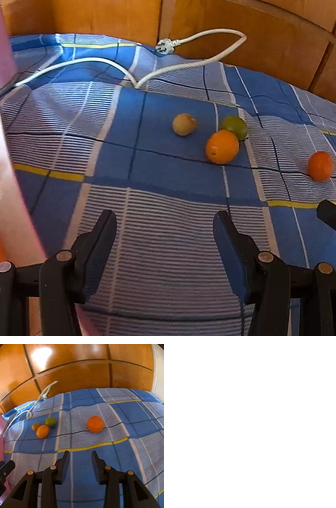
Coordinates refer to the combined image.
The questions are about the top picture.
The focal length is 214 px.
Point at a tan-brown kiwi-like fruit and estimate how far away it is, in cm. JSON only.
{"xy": [183, 124], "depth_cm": 23.5}
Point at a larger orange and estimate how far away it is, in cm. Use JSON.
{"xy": [222, 146], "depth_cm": 21.1}
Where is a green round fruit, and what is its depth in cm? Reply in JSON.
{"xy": [234, 125], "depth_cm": 23.5}
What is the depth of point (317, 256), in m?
0.155
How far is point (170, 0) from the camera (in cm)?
32.2
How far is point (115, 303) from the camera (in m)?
0.118
